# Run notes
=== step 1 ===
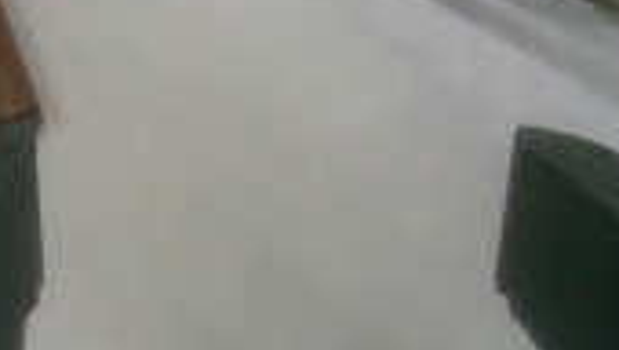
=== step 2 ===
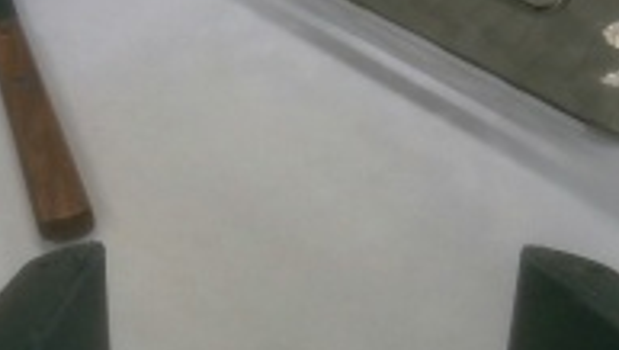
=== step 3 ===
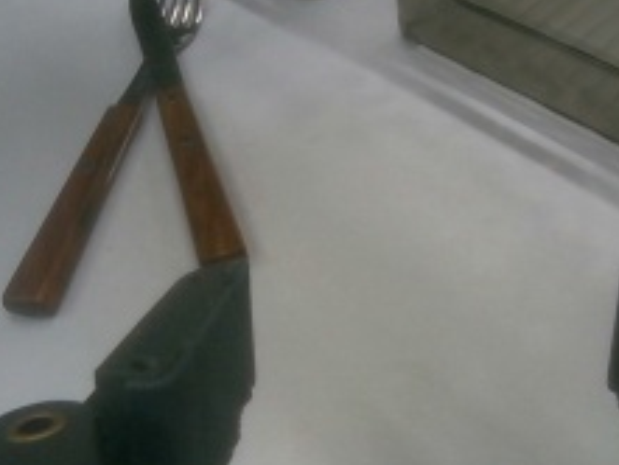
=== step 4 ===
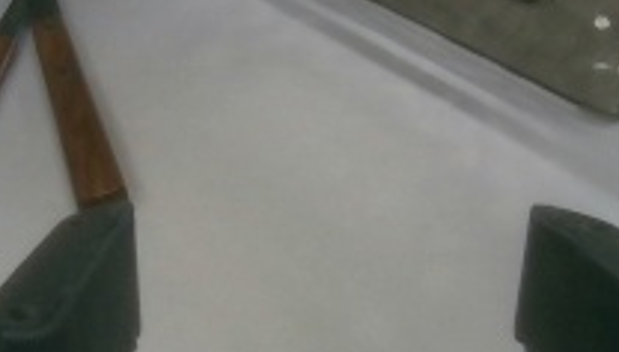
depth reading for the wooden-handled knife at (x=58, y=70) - 9.1 inches
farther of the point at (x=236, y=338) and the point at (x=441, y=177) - the point at (x=441, y=177)
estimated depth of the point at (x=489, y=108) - 8.9 inches
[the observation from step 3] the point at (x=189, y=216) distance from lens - 8.6 inches
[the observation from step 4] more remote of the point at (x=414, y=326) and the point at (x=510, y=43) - the point at (x=510, y=43)
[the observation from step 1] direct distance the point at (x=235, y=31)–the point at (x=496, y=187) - 3.2 inches
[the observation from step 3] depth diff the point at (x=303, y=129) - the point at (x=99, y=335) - 1.7 inches
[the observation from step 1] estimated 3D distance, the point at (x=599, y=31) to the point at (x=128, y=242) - 5.3 inches
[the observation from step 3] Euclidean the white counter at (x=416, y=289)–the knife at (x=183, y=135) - 4.4 inches
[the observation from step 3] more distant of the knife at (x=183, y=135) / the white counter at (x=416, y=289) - the knife
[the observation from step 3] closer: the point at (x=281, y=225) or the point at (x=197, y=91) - the point at (x=281, y=225)
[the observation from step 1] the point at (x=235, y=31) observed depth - 8.7 inches
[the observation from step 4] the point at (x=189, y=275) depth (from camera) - 7.5 inches
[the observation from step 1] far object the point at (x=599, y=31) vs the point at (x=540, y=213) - the point at (x=599, y=31)
